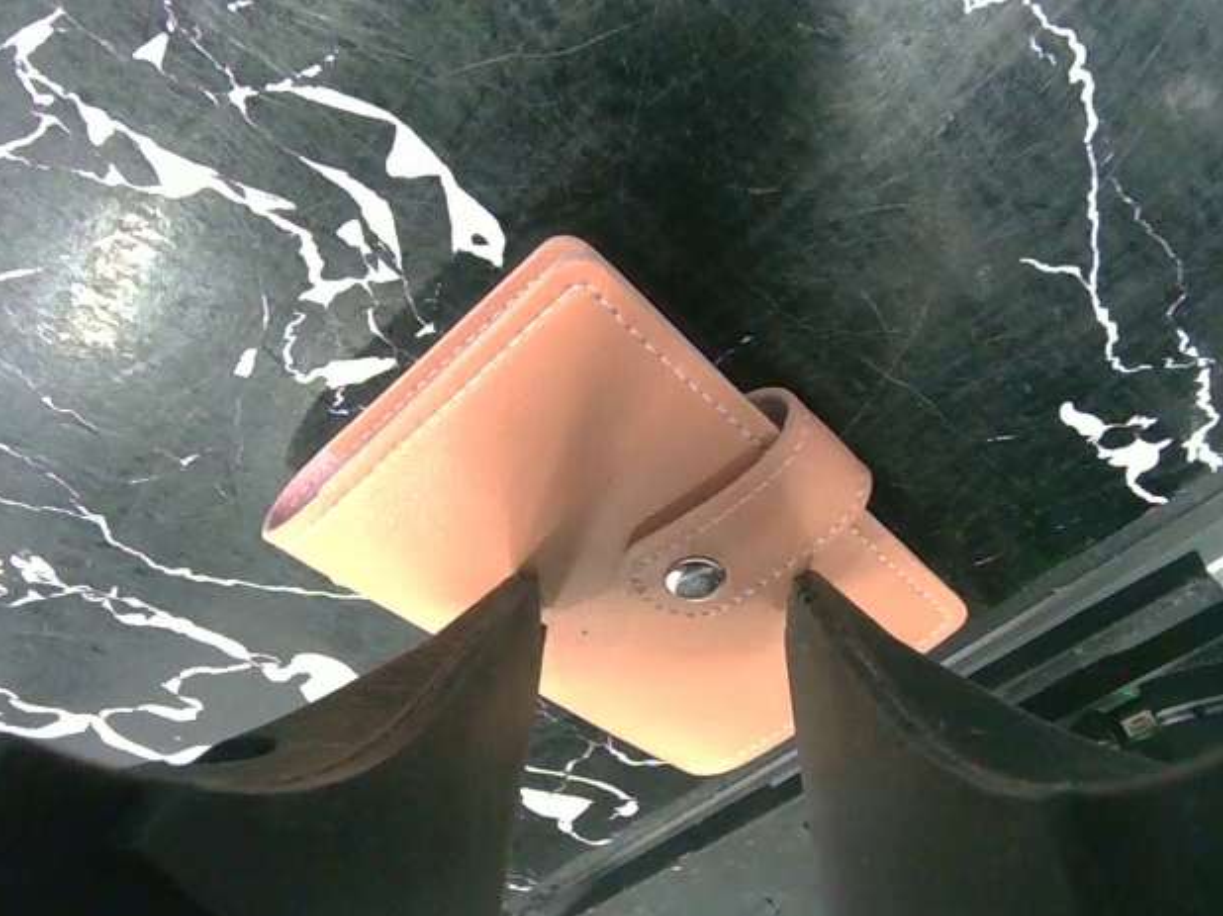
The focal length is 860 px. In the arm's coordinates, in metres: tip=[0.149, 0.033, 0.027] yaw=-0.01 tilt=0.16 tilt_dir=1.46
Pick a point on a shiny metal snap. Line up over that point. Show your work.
Shiny metal snap: pixel (697, 576)
Spot straight below the gripper: (661, 591)
Error right in the picture: about 0.006 m
Error up in the picture: about 0.007 m
Picture right, in the arm's axes = (cos(yaw), sin(yaw)) = (cos(-0.01), sin(-0.01)) = (1.000, -0.010)
Picture up, in the arm's axes = (-sin(yaw), cos(yaw)) = (0.010, 1.000)
Move = error right * picture right + error up * picture up = 0.006 * (1.000, -0.010) + 0.007 * (0.010, 1.000) = (0.006, 0.007) m
Target = tip + move = (0.149, 0.033) + (0.006, 0.007) = (0.155, 0.040) m
Length of the move = sqrt(0.006^2 + 0.007^2) = 0.009 m
Lined up to begin with (within 0.02 m)? 0.009 < 0.02, so yes
